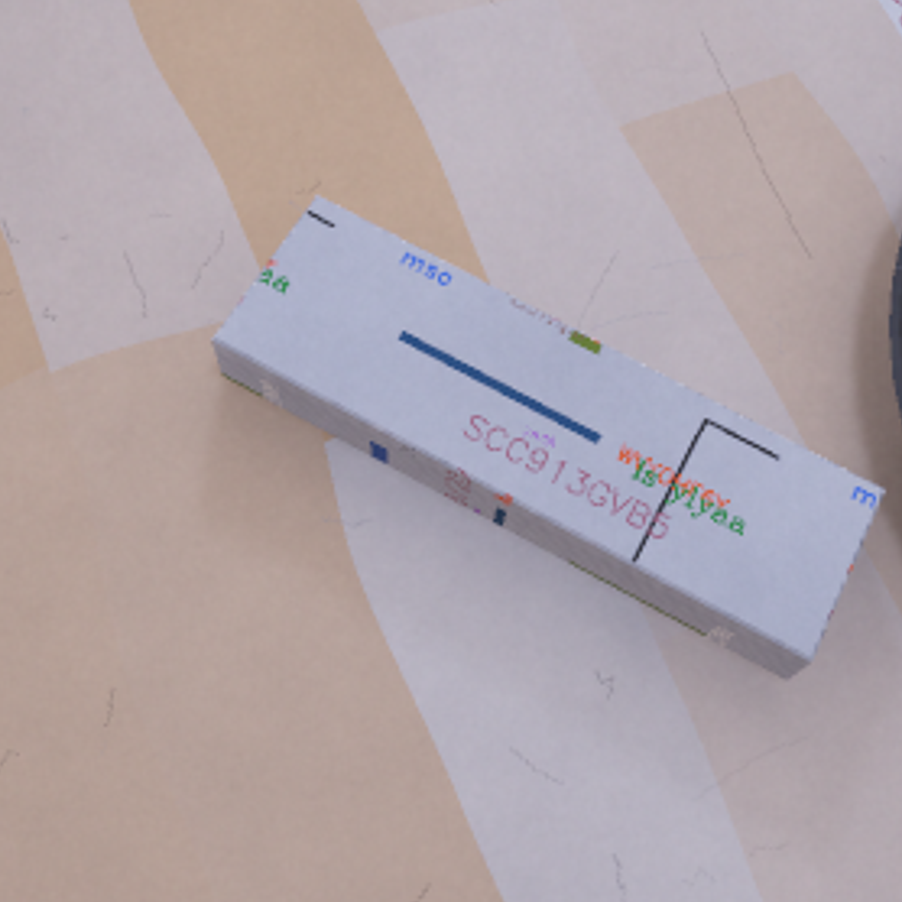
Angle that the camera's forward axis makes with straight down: 20°
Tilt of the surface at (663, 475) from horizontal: 0°
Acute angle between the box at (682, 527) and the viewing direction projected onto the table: 66°
